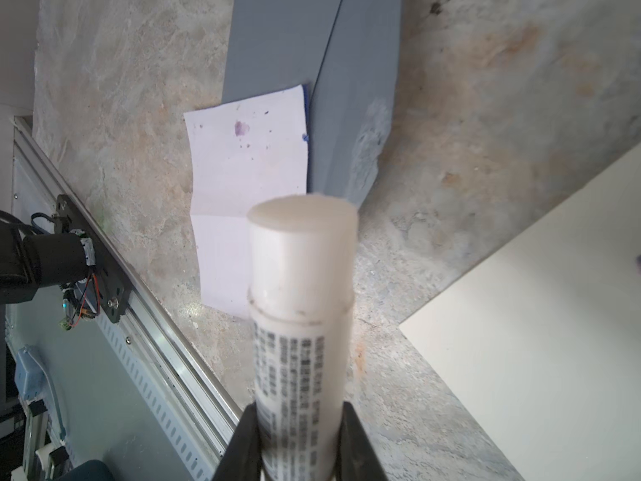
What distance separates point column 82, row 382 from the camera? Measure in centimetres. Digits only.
43.1

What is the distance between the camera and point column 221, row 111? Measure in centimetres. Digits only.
23.8

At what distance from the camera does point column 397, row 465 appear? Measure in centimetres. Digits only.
19.5

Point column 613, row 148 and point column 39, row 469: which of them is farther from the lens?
point column 39, row 469

